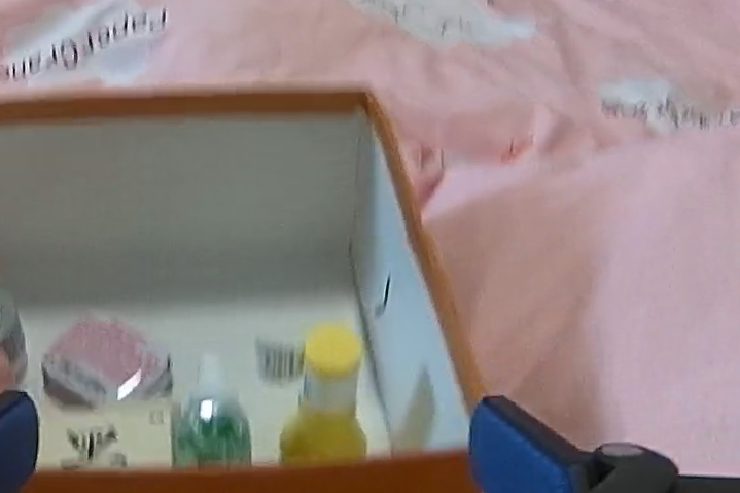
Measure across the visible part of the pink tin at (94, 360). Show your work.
Physical span ≈ 5.8 cm
Edges: (42, 371), (155, 349)
Apparent span = √((155 - 42)² + (371 - 349)²) = 115 px
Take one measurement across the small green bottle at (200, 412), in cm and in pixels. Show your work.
Physical span ≈ 2.8 cm
Edges: (177, 412), (243, 412)
Apparent span = 243 - 177 = 66 px
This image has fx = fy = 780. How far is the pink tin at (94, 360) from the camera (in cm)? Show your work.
Depth = focal length × physical span / apparent span = 780 × 5.8 / 115 = 39.3 cm
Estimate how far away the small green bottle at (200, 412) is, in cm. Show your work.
Depth = focal length × physical span / apparent span = 780 × 2.8 / 66 = 33.1 cm
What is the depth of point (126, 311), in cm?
41.8
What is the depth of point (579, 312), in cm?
30.5
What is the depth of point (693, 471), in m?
0.212
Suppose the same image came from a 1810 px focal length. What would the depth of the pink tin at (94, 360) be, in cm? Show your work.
Depth = focal length × physical span / apparent span = 1810 × 5.8 / 115 = 91.3 cm
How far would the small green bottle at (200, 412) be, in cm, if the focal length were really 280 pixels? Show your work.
Depth = focal length × physical span / apparent span = 280 × 2.8 / 66 = 11.9 cm
